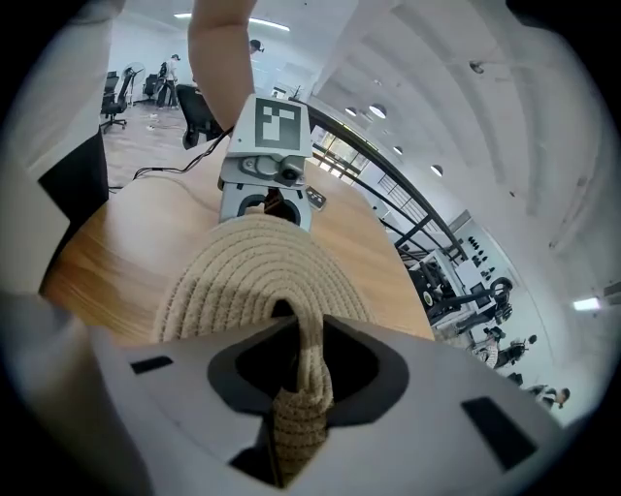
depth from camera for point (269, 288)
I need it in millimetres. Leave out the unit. 108
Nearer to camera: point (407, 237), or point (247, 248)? point (247, 248)
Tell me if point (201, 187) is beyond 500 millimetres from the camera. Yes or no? No.
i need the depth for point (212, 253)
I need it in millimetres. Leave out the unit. 99
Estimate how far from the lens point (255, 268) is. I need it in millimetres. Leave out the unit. 107
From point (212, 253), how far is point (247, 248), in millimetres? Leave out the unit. 27
